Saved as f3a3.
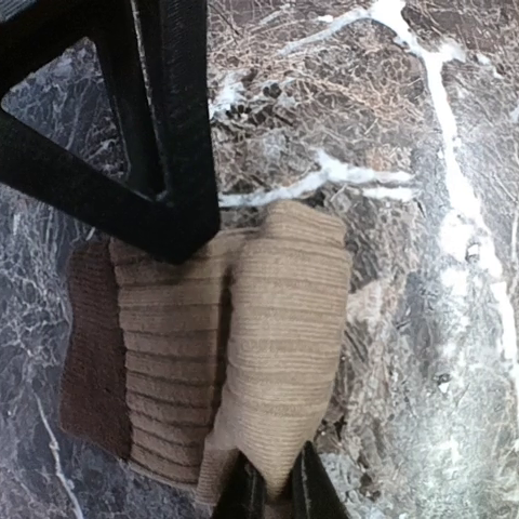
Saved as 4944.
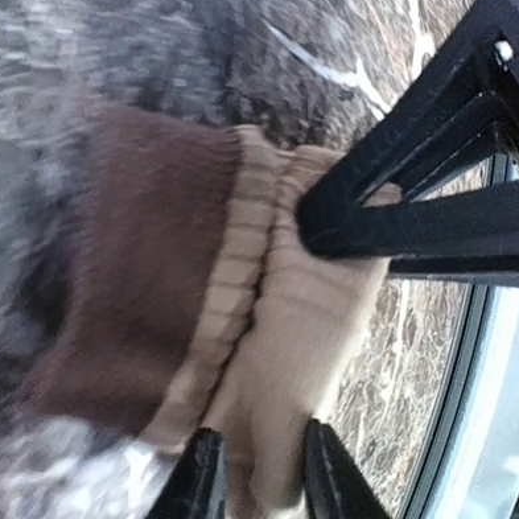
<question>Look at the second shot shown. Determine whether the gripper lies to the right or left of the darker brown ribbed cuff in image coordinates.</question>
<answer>right</answer>
